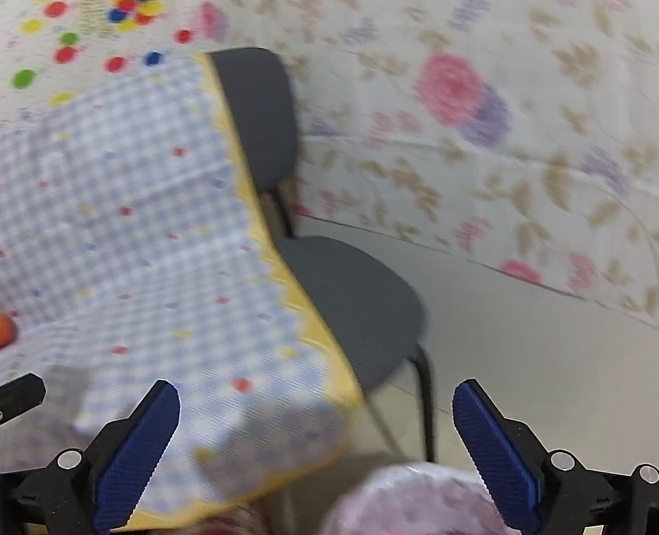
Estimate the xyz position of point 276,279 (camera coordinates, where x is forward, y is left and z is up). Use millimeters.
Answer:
(478, 71, -16)

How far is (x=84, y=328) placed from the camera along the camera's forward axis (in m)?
0.426

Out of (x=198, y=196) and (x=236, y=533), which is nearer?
(x=236, y=533)

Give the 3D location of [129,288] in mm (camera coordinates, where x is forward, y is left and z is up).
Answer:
(516, 326, -31)

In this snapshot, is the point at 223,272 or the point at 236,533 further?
the point at 223,272

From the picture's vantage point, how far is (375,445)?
721mm

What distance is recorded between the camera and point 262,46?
65.8 cm

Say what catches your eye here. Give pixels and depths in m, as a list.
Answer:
- pink-lined trash bin (345, 518): 0.351 m

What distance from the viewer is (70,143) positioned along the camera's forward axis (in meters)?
0.446

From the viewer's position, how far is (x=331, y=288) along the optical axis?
433mm

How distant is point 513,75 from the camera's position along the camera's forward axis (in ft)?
1.247

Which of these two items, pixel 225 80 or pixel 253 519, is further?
pixel 225 80

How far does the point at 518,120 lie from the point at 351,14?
324mm

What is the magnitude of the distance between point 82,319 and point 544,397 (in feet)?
2.697

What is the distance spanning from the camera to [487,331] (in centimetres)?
59.6

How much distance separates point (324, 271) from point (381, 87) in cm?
32.4

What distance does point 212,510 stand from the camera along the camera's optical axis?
0.873 ft

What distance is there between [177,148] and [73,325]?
1.080 ft
